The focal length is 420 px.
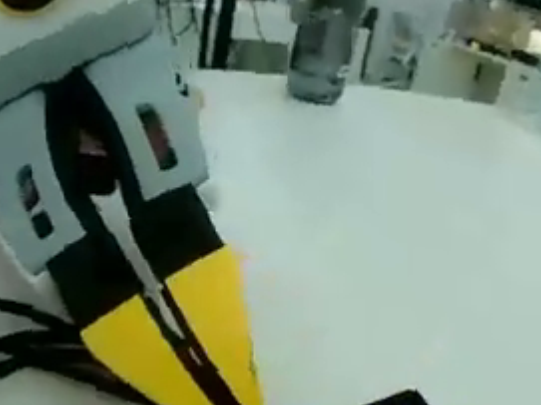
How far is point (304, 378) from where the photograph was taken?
0.472 ft

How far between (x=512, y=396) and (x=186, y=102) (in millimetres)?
164

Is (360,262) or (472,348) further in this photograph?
(360,262)

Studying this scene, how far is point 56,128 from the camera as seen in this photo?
13.1cm

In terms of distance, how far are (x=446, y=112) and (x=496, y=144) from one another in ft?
0.422

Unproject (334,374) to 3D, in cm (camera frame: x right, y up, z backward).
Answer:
(2.1, -6.4, -14.7)

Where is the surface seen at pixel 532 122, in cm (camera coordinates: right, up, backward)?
(48.7, 16.0, -68.0)

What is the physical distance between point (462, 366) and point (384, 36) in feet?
15.757

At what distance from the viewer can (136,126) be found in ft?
0.425

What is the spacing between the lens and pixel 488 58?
3.088 meters

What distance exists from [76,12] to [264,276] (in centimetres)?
13.7

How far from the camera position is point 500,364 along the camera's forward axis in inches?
5.96

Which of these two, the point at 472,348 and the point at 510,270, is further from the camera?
the point at 510,270

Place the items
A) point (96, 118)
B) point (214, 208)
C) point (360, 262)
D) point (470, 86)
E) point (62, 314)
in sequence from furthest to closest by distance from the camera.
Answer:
1. point (470, 86)
2. point (214, 208)
3. point (360, 262)
4. point (62, 314)
5. point (96, 118)

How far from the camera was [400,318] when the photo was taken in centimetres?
17.6

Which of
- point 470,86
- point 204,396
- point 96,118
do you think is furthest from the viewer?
point 470,86

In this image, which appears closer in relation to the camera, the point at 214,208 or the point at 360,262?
the point at 360,262

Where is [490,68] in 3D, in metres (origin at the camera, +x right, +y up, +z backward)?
(1.844, 1.204, -3.184)

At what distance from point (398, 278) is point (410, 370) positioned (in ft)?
0.203

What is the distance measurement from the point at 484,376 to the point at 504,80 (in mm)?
3246

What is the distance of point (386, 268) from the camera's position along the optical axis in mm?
211

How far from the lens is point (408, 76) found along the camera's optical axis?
13.716 ft

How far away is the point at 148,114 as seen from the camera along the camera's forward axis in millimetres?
132
